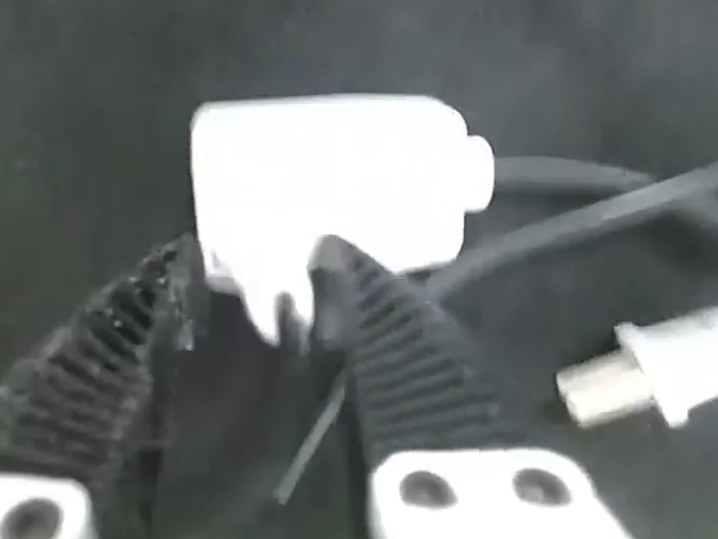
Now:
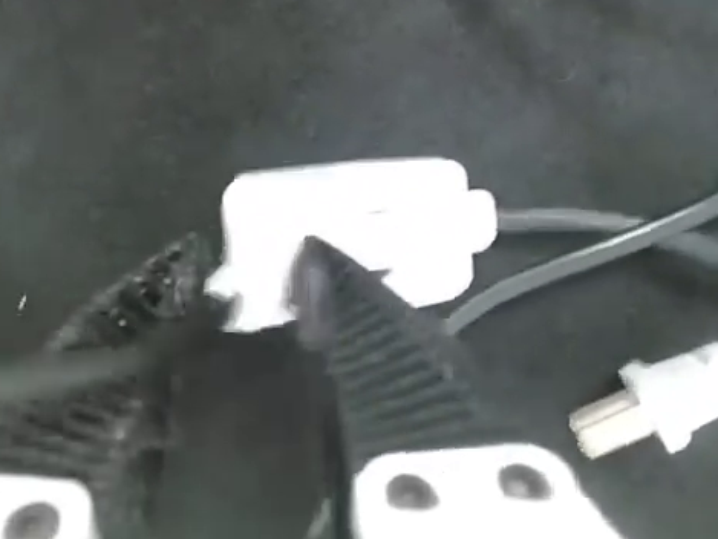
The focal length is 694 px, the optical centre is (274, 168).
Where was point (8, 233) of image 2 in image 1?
out of view
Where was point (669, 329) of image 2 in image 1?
[671, 300]
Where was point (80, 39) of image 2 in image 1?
out of view
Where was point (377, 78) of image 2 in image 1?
[369, 7]
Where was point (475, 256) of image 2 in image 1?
[467, 215]
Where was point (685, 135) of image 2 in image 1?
[703, 87]
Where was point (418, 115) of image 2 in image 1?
[413, 51]
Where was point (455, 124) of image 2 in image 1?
[453, 63]
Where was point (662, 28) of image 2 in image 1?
out of view
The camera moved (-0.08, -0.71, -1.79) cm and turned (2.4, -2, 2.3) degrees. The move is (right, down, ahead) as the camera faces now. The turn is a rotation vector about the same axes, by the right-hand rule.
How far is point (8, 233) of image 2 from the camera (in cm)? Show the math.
In image 1: out of view, so can't triangulate
Depth by eye ≈ 15.8 cm
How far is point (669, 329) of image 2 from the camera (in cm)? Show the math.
In image 1: (671, 300)
Lens distortion: small
Corrected for the turn = (671, 300) rotated by (-2.4, 2, -2.3) degrees = (713, 316)
Parallax in x = 713 - 669 = 44 px
Pixels from centre = 713 - 274 = 439 px
Depth = (focal length × move right - pixels from centre × move ahead) / parallax = (694 × (-0.08) - 439 × (-1.79)) / 44 = (-55.52 - (-785.81)) / 44 = 730.29 / 44 = 16.6 cm
